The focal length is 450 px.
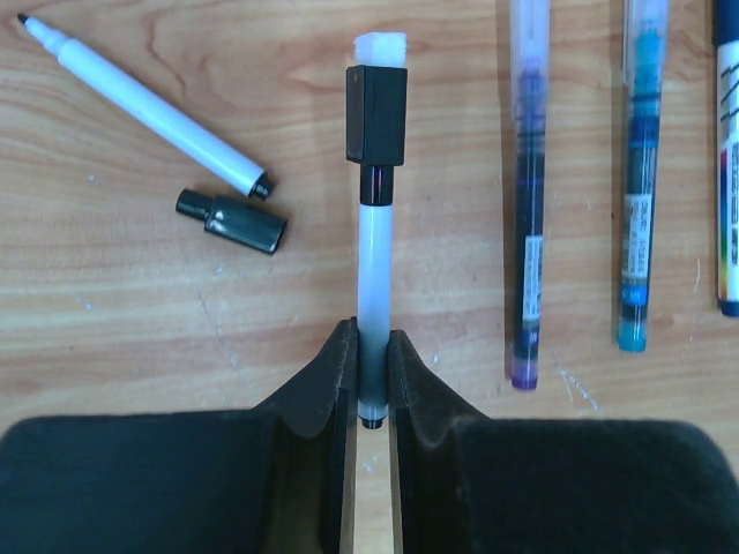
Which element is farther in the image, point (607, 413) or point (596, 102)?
point (607, 413)

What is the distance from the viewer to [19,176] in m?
0.14

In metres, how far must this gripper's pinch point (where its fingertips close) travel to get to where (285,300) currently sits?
0.04

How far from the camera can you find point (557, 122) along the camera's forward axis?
159mm

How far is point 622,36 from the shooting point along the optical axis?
15.6 centimetres

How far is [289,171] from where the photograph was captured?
0.15 meters

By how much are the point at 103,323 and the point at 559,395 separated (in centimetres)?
17.1

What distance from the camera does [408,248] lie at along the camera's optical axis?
161 millimetres

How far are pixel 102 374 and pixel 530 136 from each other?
0.17 meters

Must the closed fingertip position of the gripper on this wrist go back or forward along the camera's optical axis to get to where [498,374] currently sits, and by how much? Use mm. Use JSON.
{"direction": "forward", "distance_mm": 24}

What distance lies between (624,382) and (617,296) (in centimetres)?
3.7

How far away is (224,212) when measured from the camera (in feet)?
0.46

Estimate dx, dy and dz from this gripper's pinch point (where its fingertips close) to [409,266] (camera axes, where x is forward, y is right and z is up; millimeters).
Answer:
(12, 12, 24)

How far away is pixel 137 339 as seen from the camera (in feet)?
0.51

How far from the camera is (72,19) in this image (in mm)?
136

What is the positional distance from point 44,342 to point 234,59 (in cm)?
11.5

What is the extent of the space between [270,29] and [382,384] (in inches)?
4.59

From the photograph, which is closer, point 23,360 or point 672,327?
point 23,360

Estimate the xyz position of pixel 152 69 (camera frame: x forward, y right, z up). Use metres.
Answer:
(0.141, -0.071, 0.067)

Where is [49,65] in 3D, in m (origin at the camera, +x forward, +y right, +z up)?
(0.138, -0.101, 0.067)

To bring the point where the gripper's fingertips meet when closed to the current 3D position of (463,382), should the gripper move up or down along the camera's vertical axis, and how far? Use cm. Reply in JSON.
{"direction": "down", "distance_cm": 2.0}

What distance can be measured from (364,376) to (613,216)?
0.369ft

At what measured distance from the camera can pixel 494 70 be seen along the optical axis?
0.15 m

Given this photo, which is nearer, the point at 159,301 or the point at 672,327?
the point at 159,301

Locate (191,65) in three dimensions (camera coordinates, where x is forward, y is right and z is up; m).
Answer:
(0.142, -0.059, 0.069)
